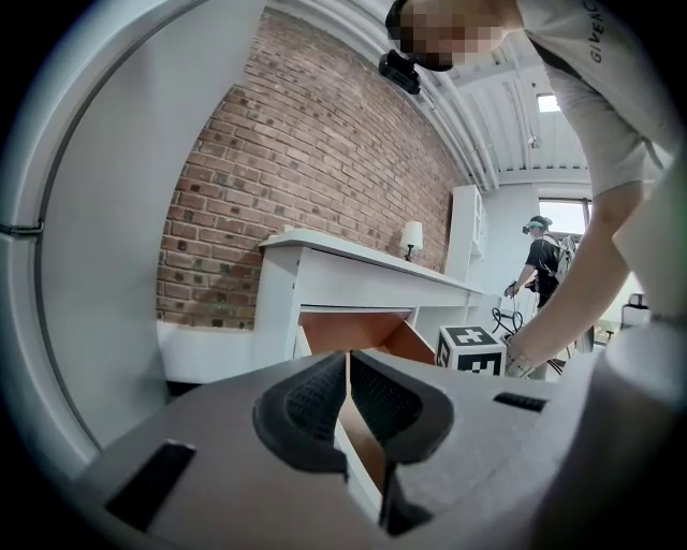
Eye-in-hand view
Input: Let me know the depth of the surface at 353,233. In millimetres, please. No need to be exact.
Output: around 916 millimeters
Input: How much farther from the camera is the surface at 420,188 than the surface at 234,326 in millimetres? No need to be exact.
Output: around 651 millimeters
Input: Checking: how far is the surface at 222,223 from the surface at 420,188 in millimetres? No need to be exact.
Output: around 1457 millimeters
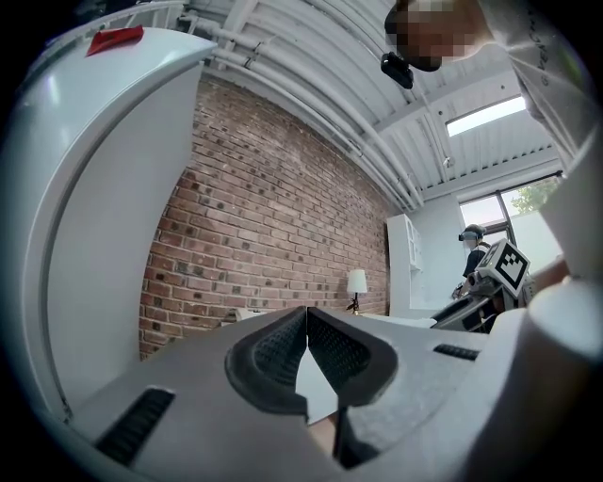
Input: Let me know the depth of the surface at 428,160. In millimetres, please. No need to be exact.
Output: around 1746 millimeters
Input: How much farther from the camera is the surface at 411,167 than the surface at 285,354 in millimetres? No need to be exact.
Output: around 1906 millimeters
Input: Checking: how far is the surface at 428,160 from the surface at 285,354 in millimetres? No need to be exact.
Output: around 3013 millimeters
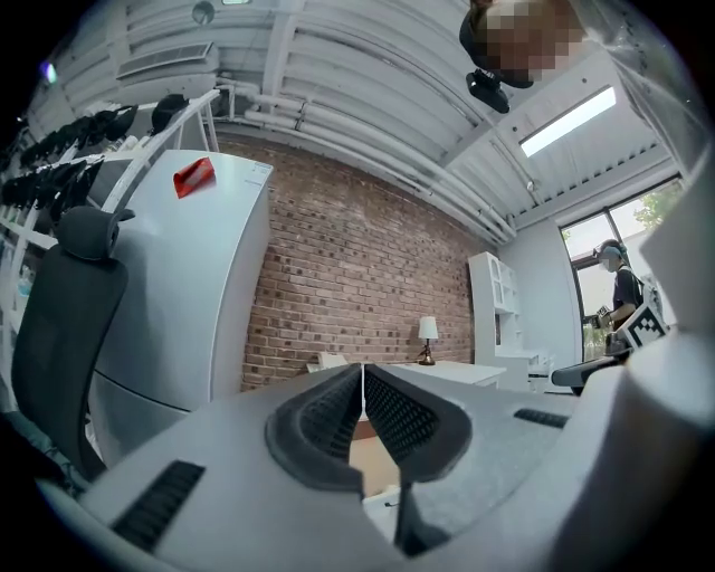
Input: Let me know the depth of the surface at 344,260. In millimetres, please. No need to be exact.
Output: around 1235 millimeters
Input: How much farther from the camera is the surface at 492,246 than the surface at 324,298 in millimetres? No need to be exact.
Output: around 1440 millimeters
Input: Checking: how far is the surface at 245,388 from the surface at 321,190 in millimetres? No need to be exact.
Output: around 1521 millimeters
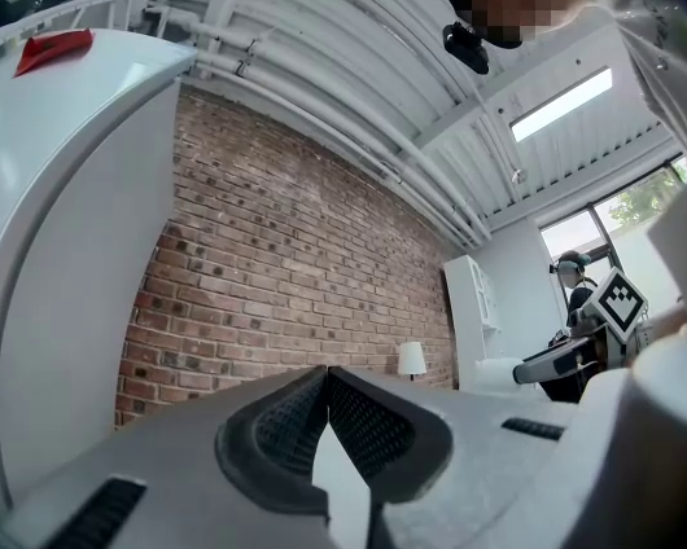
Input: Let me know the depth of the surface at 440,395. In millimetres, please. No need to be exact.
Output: around 66 millimeters
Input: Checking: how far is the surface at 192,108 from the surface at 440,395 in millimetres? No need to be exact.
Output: around 1531 millimeters
